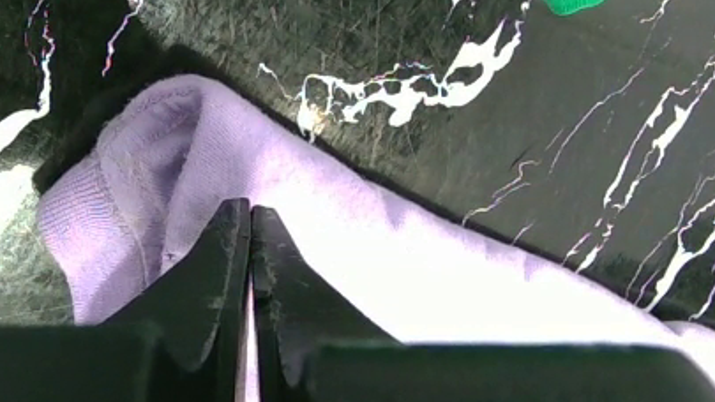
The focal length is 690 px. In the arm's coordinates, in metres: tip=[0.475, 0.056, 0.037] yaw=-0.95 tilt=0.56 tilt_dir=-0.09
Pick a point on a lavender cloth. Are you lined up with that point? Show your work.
Lavender cloth: pixel (189, 145)
Spot straight below the gripper: (215, 172)
Error right in the image ≈ -0.011 m
Error up in the image ≈ 0.017 m
Image right, in the arm's axes = (cos(yaw), sin(yaw)) = (cos(-0.95), sin(-0.95)) = (0.582, -0.813)
Image up, in the arm's axes = (-sin(yaw), cos(yaw)) = (0.813, 0.582)
Move = error right × image right + error up × image up = -0.011 × (0.582, -0.813) + 0.017 × (0.813, 0.582) = (0.007, 0.019) m
New position = tip + move = (0.475, 0.056) + (0.007, 0.019) = (0.482, 0.075) m
Length of the move = √(0.007² + 0.019²) = 0.02025 m
Lined up (within 0.02 m)? 0.02025 ≥ 0.02, so no
